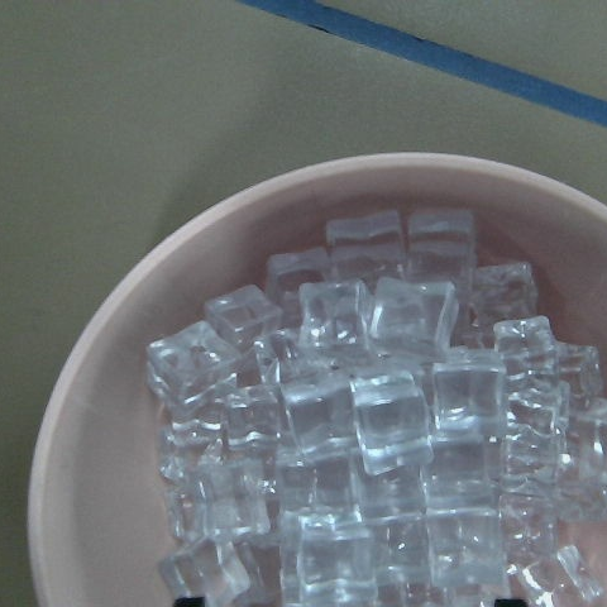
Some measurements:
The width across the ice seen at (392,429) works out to 2.4 cm.
